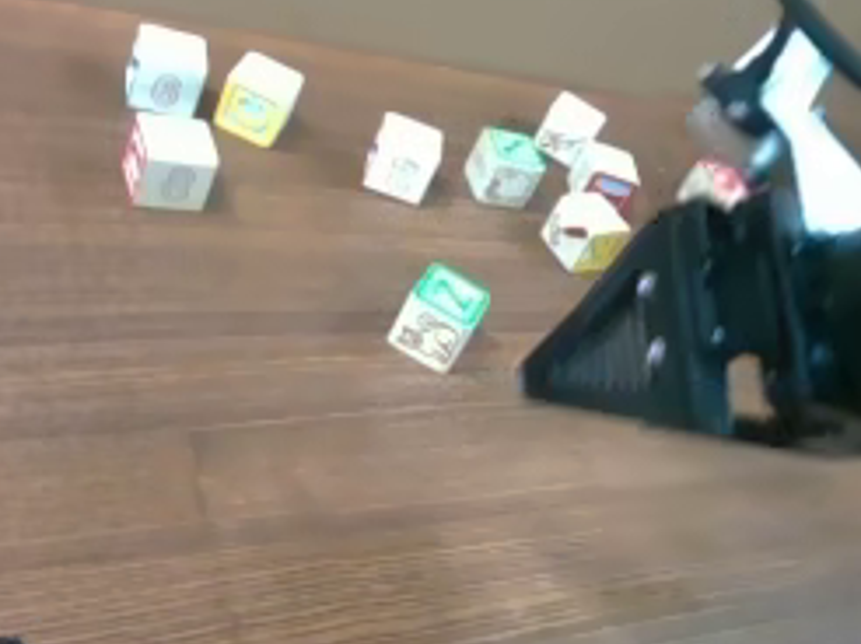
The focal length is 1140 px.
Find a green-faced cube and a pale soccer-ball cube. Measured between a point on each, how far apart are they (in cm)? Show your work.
Green-faced cube: pixel (442, 309), depth ≈ 48.4 cm
Pale soccer-ball cube: pixel (169, 159), depth ≈ 47.4 cm
Gap in the image plane ≈ 12.9 cm
Depth gap = 48.4 − 47.4 = 1.0 cm
Straight-line distance = √(gap in the image plane² + depth gap²) = √(12.9² + 1.0²) = 12.9 cm
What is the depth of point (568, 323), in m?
0.36
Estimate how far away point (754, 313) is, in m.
0.33
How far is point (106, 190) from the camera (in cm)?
48.0
